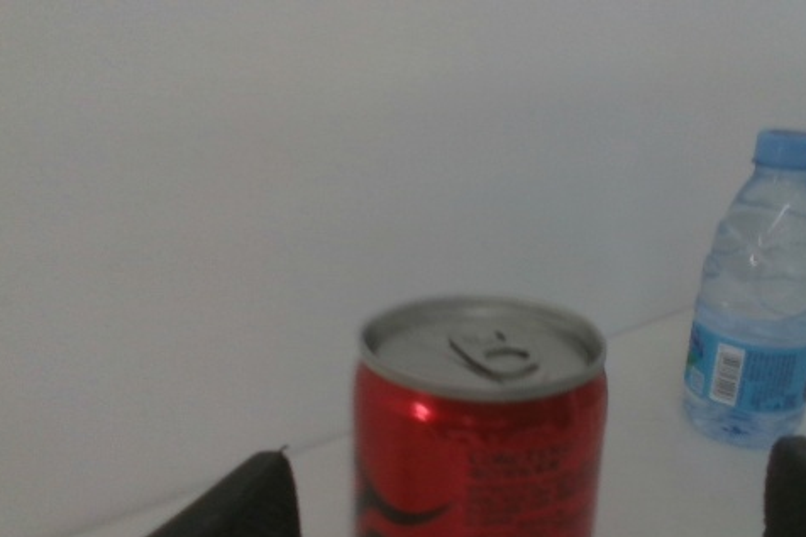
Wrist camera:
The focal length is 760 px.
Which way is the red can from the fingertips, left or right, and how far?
0.4 in to the left
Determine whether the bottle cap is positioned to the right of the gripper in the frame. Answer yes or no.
yes
